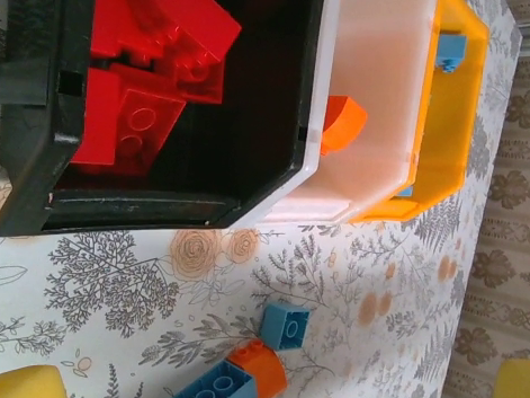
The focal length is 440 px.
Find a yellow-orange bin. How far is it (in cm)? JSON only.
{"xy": [447, 130], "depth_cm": 39.1}
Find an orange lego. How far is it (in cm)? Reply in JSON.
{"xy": [265, 370], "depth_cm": 31.6}
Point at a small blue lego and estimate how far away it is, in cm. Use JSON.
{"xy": [286, 326], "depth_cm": 33.2}
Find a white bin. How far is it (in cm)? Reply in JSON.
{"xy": [379, 86], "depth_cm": 31.1}
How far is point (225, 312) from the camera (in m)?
0.308
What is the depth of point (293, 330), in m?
0.340
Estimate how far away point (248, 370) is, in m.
0.306
